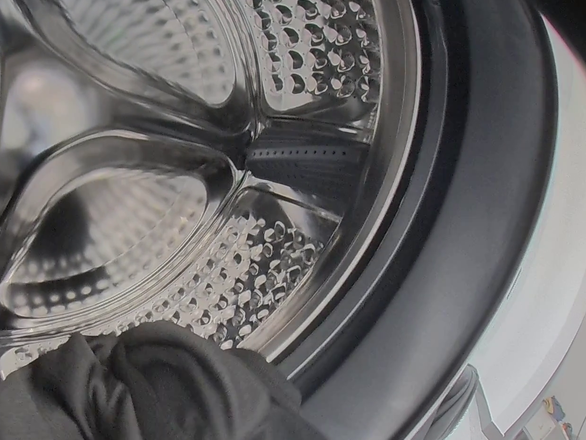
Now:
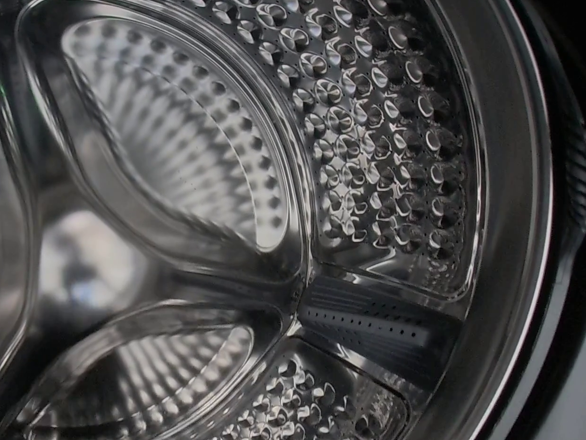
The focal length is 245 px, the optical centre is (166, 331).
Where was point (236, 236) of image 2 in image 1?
[184, 91]
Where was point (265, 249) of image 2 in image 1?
[214, 105]
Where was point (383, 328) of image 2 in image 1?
[317, 153]
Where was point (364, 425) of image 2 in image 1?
[312, 253]
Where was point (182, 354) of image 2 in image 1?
[139, 200]
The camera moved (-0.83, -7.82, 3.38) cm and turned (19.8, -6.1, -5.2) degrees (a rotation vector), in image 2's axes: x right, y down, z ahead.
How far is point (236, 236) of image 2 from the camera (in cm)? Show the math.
In image 1: (184, 91)
Lens distortion: too large to triangulate
Estimated depth ≈ 21.9 cm
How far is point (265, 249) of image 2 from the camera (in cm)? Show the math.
In image 1: (214, 105)
Lens distortion: too large to triangulate
Estimated depth ≈ 24.1 cm
